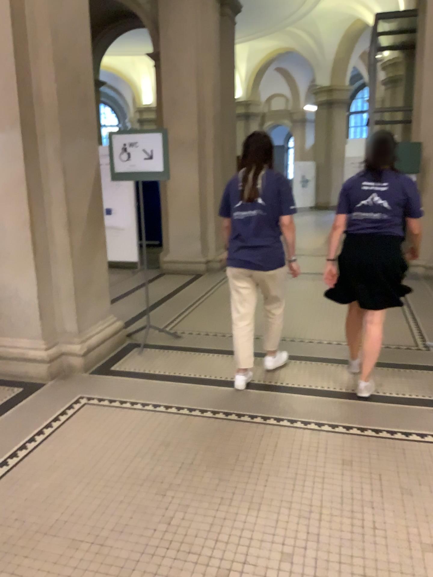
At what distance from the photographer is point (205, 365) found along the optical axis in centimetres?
377

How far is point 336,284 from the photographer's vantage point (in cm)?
324

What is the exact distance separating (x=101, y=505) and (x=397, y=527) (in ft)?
4.19

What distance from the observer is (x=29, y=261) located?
3520 mm

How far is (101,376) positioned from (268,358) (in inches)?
49.1

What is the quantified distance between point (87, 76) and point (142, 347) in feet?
7.32

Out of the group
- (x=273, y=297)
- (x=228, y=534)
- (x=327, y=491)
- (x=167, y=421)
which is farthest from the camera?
(x=273, y=297)

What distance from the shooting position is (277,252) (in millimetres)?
3139

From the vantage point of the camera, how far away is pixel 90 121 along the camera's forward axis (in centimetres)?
383

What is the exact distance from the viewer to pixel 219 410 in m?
3.06

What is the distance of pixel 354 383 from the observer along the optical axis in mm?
3398

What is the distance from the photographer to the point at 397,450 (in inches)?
101

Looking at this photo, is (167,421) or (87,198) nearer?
(167,421)

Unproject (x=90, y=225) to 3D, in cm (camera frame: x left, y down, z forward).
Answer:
(101, -46, 392)

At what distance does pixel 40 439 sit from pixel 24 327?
112 cm

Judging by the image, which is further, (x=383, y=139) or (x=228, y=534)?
(x=383, y=139)

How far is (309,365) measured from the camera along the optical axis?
3.76 metres

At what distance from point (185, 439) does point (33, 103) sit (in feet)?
8.01

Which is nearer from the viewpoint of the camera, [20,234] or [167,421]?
[167,421]

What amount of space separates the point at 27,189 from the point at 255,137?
1629mm

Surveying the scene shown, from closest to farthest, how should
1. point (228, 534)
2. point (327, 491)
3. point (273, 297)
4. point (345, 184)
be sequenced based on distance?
1. point (228, 534)
2. point (327, 491)
3. point (345, 184)
4. point (273, 297)

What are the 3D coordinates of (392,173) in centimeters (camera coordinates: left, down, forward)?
(-110, -68, 303)

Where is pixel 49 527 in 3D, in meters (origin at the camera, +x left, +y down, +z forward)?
(0.70, 1.04, 2.05)
